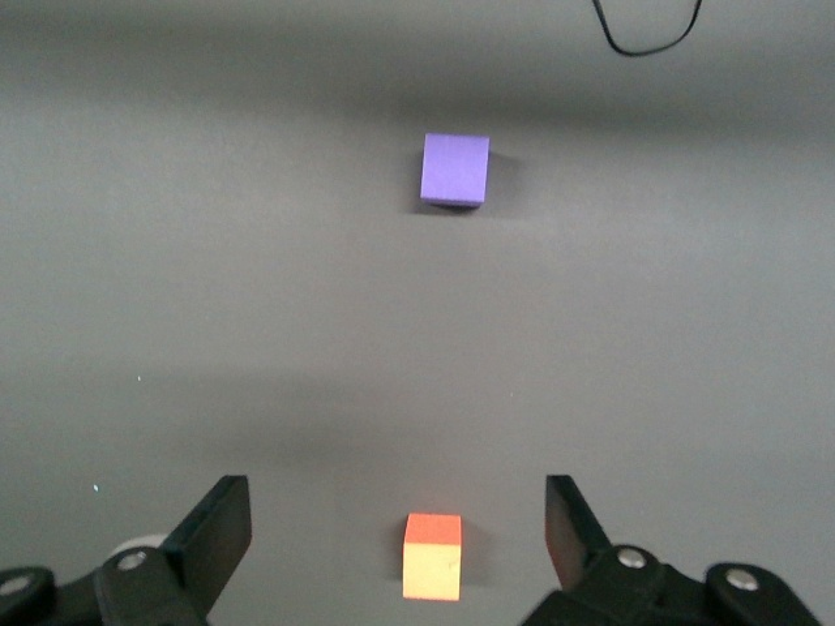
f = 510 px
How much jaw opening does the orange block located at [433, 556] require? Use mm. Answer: 61
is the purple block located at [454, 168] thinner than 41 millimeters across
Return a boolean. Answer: false
